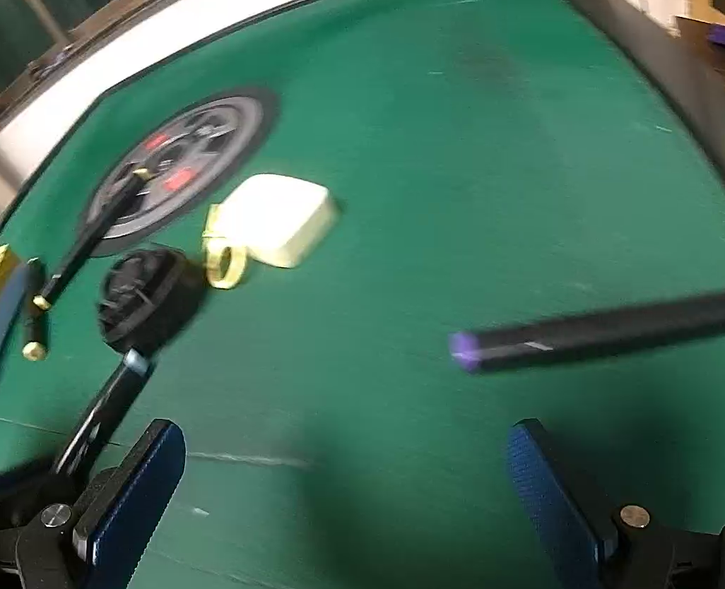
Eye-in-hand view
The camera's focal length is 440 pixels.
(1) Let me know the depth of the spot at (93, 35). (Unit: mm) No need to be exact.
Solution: 1150 millimetres
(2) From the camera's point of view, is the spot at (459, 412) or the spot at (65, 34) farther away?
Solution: the spot at (65, 34)
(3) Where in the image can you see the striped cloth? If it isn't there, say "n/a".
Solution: n/a
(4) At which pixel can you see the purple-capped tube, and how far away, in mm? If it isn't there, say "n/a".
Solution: (621, 328), 131 millimetres
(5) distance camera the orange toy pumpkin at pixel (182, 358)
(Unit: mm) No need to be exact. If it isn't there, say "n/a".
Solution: n/a
